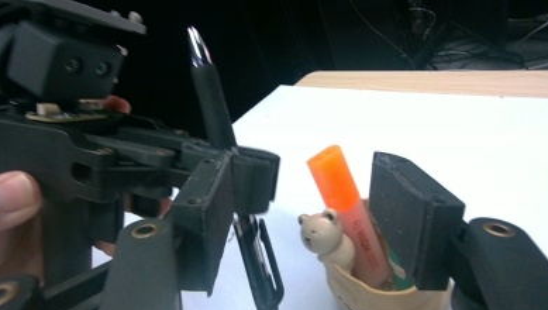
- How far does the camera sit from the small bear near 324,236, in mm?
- 182 mm
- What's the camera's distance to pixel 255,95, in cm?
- 164.3 cm
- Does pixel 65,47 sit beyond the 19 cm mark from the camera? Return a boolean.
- false
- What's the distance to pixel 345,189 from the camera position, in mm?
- 196 mm
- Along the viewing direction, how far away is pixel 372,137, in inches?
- 15.7 in
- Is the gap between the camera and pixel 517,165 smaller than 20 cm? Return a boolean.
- false
